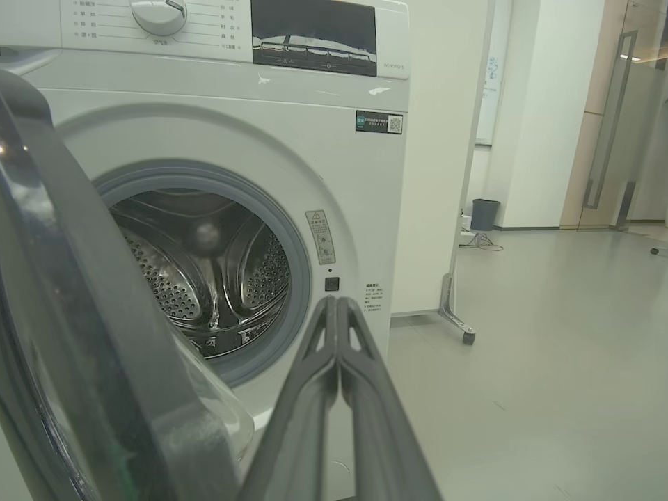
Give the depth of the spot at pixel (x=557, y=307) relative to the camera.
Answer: 1623 millimetres
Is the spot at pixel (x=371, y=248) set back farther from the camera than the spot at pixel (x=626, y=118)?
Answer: no
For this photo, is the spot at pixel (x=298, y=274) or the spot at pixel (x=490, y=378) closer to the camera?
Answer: the spot at pixel (x=298, y=274)
